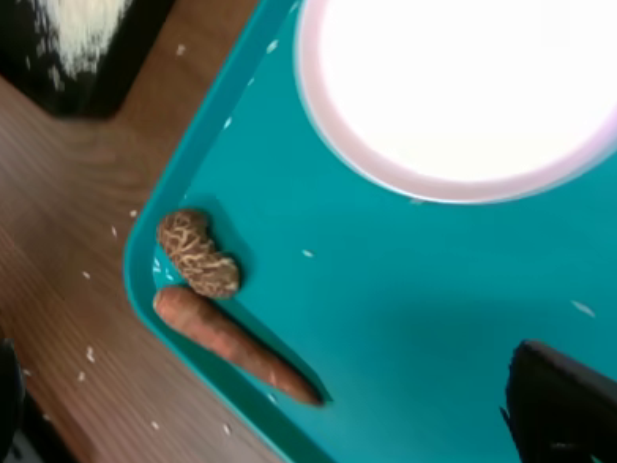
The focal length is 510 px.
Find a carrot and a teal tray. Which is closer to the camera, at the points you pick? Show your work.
Carrot: at (191, 315), depth ~ 32.7 cm
Teal tray: at (433, 282), depth ~ 28.6 cm
Comparison: 28.6 < 32.7
Closer to the camera: teal tray
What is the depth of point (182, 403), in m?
0.35
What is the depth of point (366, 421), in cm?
29.6
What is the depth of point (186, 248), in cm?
32.8
